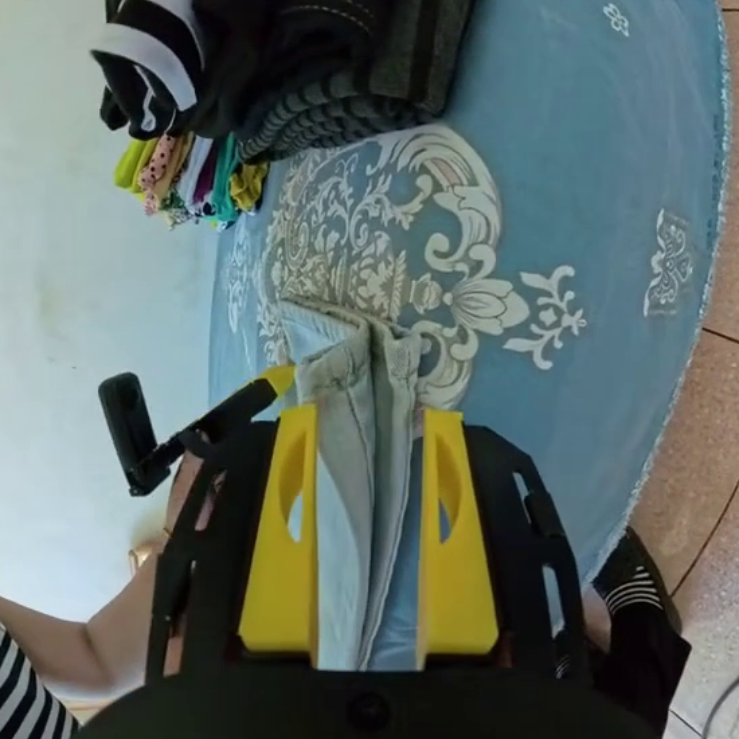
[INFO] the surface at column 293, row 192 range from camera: 53.6 cm.
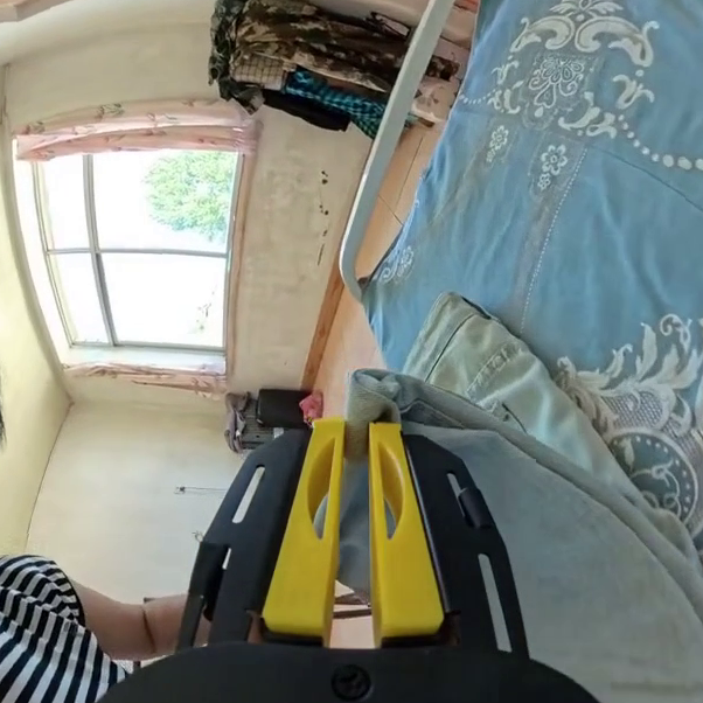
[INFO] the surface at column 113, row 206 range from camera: 285.1 cm.
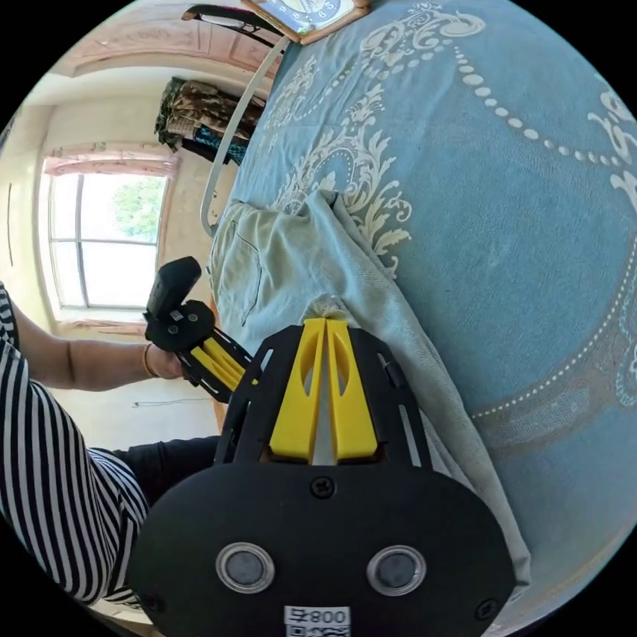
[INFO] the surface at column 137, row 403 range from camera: 297.1 cm.
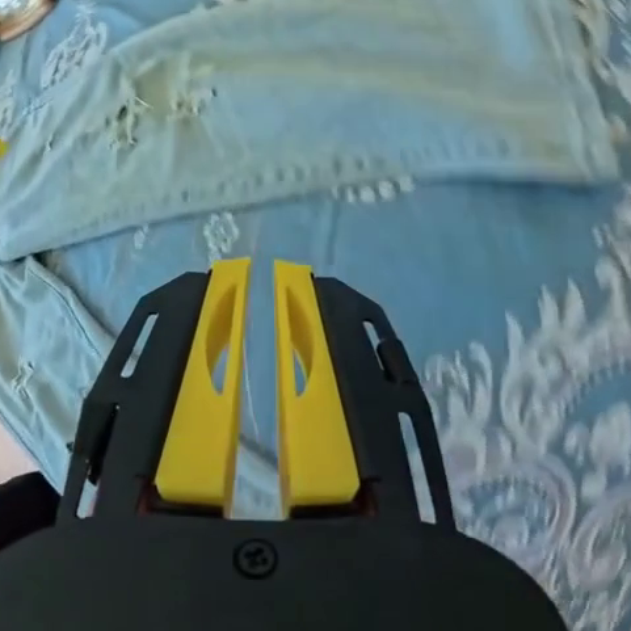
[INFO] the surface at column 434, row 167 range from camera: 30.4 cm.
